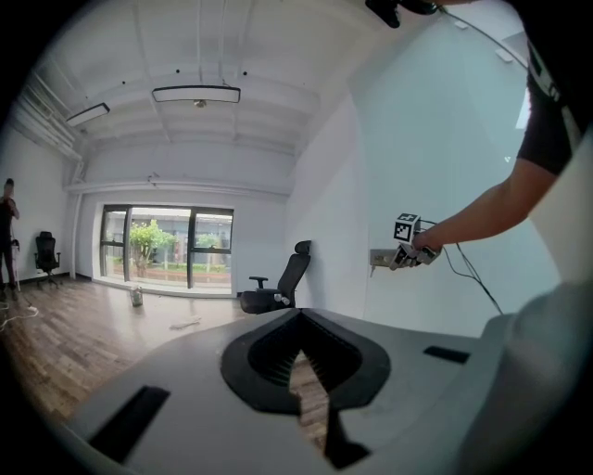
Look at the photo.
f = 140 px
Operator: What's the distance from my viewpoint to pixel [172, 197] (metres)? No need to be exact. Leave out the unit.
Robot: 2.3
Operator: please estimate depth for pixel [220, 207]
(in metres) No need to be exact. Leave out the unit.
Robot: 2.6
Operator: What distance separates pixel [338, 280] from the camera (metres)? No need to be exact. Leave out the unit.
Robot: 1.2
Operator: What is the depth value of pixel [243, 113] (metres)? No need to be exact. Leave out the unit.
Robot: 1.9
Operator: Can you tell how far pixel [222, 254] is from the camera (metres)? No need to be exact. Leave out the unit.
Robot: 2.8
